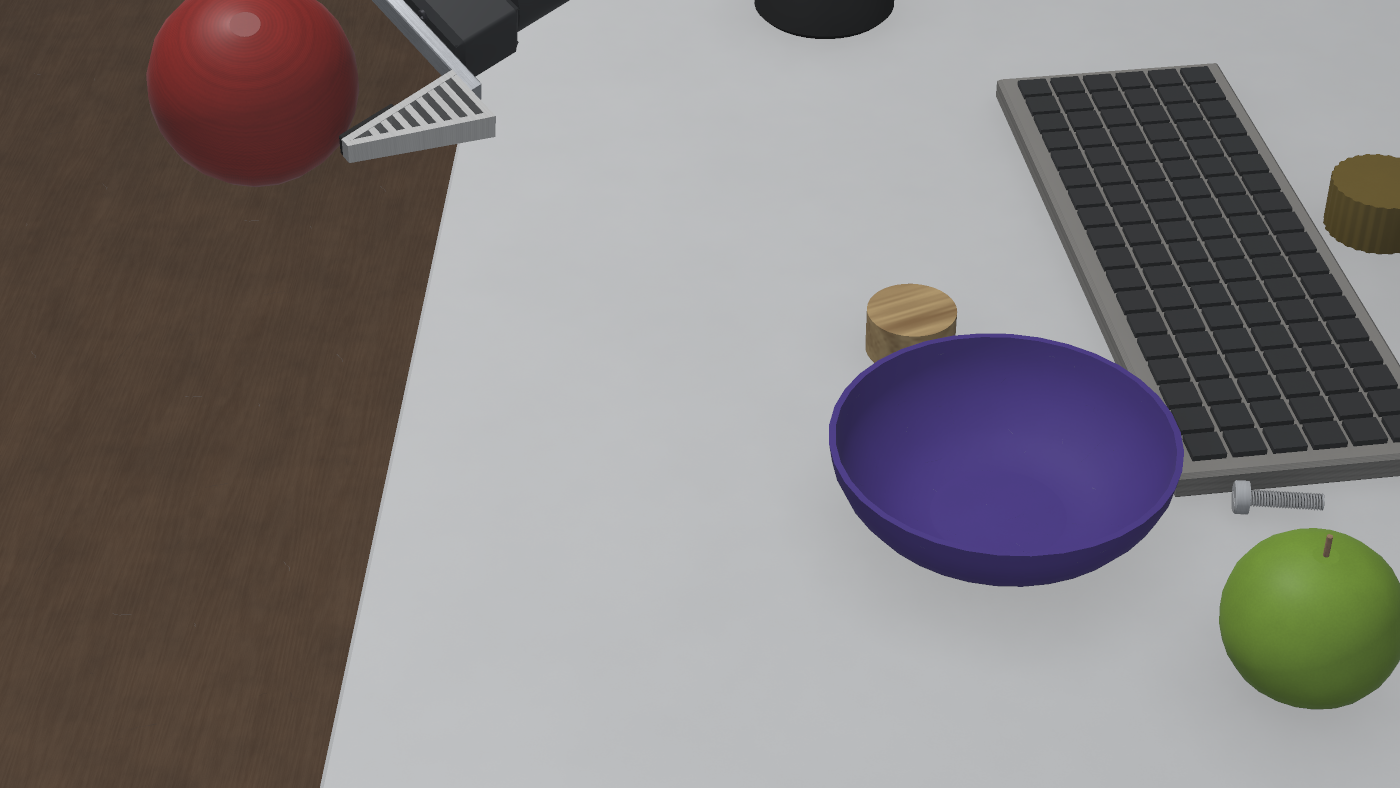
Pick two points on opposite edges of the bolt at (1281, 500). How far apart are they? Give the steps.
True span ≈ 4.1 cm
Endpoints: (1232, 496), (1323, 504)
Span in the image = √((1323 - 1232)² + (504 - 496)²) = 91 px
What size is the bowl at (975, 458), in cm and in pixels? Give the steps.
True span ≈ 15.3 cm
Endpoints: (830, 452), (1182, 468)
Span in the image = √((1182 - 830)² + (468 - 452)²) = 352 px
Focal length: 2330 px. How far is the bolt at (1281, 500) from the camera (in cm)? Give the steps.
Distance = focal length × true span / span in the image = 2330 × 4.1 / 91 = 105.0 cm
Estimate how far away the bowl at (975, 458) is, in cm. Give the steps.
Distance = focal length × true span / span in the image = 2330 × 15.3 / 352 = 101.3 cm
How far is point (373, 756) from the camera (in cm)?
94.3
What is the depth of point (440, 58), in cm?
95.2
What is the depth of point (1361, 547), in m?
0.939
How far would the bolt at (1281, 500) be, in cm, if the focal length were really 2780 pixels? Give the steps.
Distance = focal length × true span / span in the image = 2780 × 4.1 / 91 = 125.3 cm
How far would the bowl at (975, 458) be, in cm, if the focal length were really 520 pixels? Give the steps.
Distance = focal length × true span / span in the image = 520 × 15.3 / 352 = 22.6 cm
